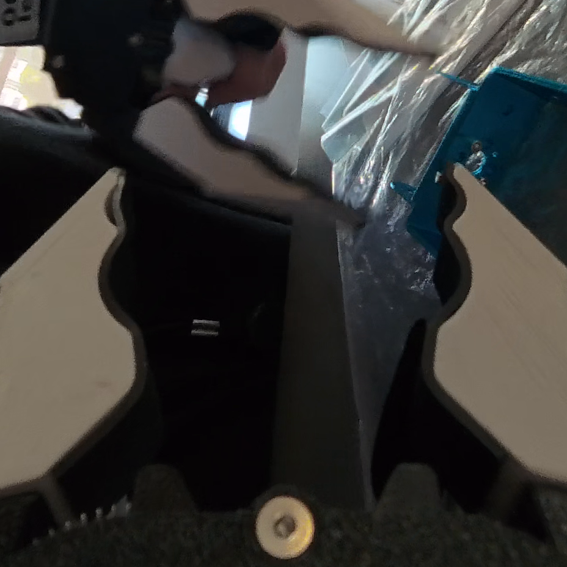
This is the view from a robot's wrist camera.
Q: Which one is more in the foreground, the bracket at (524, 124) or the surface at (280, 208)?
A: The bracket at (524, 124)
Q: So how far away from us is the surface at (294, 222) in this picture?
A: Approx. 29.2 cm
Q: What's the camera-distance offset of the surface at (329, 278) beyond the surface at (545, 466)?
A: Approx. 18.0 cm
